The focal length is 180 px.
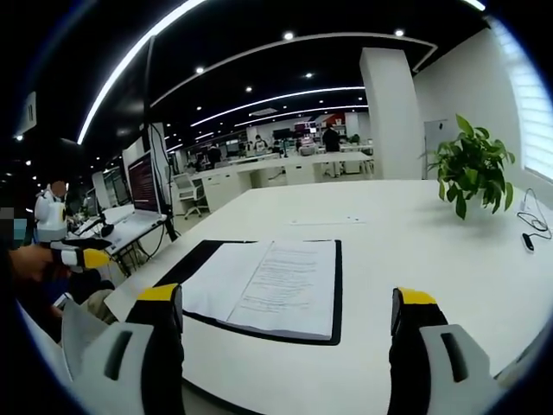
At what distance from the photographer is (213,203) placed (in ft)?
9.647

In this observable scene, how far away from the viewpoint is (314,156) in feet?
9.878

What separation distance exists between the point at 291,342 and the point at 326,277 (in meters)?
0.158

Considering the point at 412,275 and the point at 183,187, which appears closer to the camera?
the point at 412,275

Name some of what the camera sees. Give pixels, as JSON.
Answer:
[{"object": "potted plant", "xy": [471, 173]}]

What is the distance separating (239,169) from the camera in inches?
110.22

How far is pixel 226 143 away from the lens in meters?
5.645

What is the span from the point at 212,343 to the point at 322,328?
193 mm

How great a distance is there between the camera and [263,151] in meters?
5.695

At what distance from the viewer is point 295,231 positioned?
0.599 metres

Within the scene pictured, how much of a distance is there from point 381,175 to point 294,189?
6.863 feet

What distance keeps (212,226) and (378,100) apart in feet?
8.973

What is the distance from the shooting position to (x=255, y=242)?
556 mm

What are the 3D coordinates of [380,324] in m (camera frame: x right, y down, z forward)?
(0.161, 0.187, 0.229)

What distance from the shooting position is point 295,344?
233 mm

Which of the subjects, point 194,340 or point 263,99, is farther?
point 263,99

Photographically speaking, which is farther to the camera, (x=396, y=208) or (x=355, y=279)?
(x=396, y=208)

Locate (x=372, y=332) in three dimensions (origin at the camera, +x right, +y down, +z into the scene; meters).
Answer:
(0.143, 0.193, 0.220)
